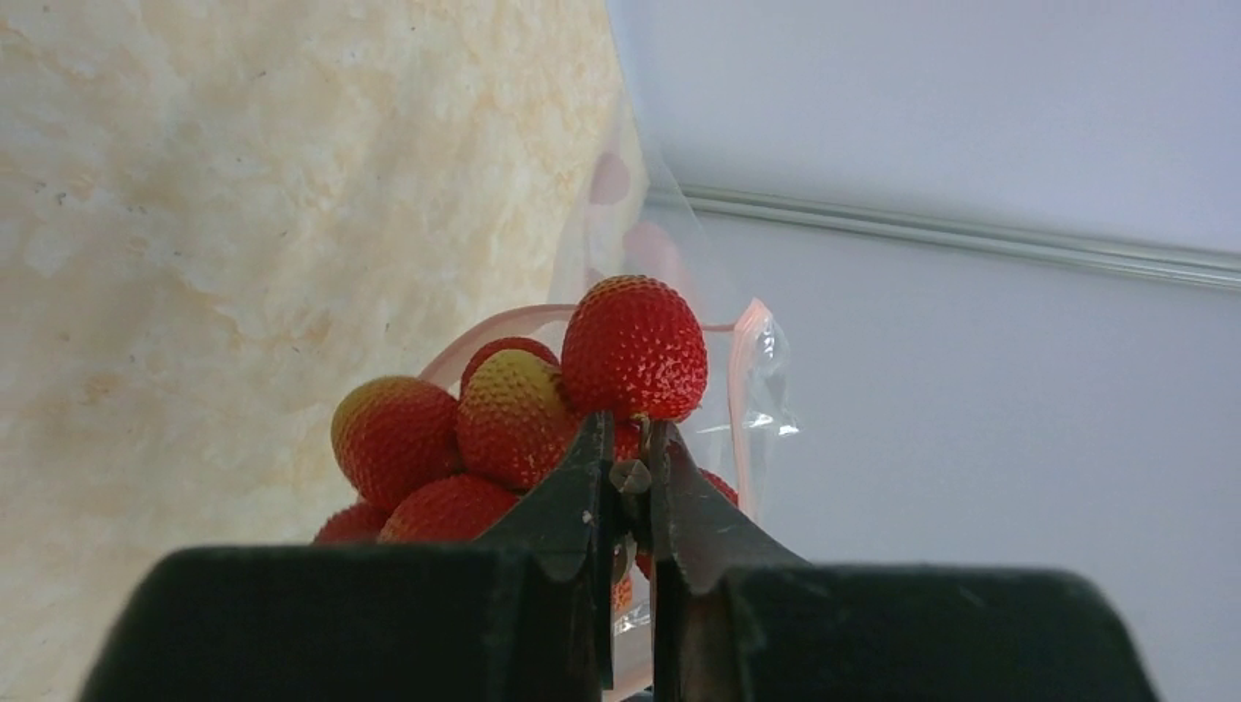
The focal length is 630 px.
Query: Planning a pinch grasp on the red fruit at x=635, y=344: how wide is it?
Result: about 3.5 centimetres
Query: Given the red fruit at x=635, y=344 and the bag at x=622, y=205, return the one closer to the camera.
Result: the red fruit
